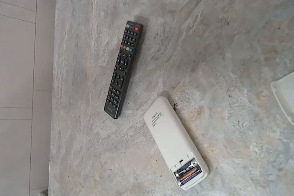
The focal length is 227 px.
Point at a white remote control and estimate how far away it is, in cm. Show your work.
Pixel: (174, 139)
Opposite edges: (153, 102), (197, 184)
Apparent size = √((197 − 153)² + (184 − 102)²) = 93 px
True size ≈ 13.3 cm
Distance = focal length × true size / apparent size = 227 × 13.3 / 93 = 32.5 cm
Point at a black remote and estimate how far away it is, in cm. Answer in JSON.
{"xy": [123, 68], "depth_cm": 43.8}
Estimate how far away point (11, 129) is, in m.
0.765
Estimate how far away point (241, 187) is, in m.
0.282
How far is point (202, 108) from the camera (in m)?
0.327
